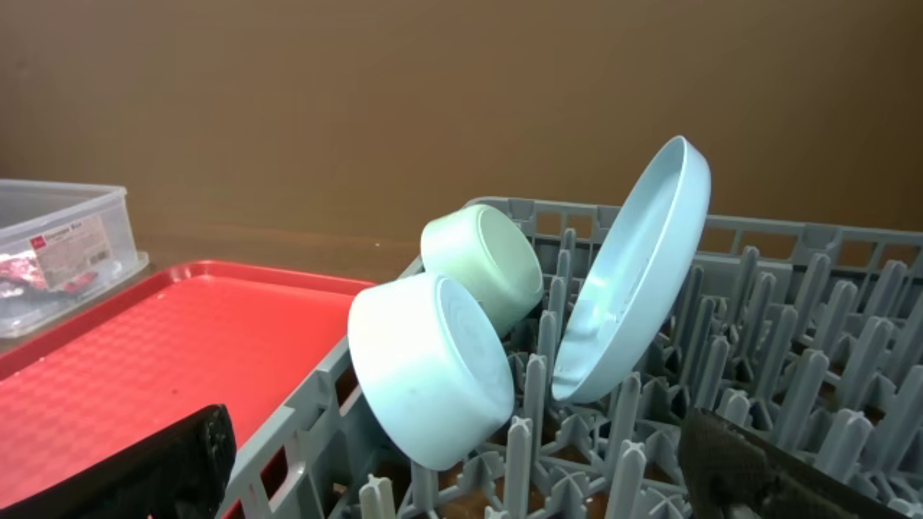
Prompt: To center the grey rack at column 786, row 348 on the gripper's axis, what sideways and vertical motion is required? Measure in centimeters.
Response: Right 23.0 cm, down 12.1 cm.

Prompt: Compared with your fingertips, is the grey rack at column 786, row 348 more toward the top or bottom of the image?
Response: Top.

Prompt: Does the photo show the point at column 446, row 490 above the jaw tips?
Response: No.

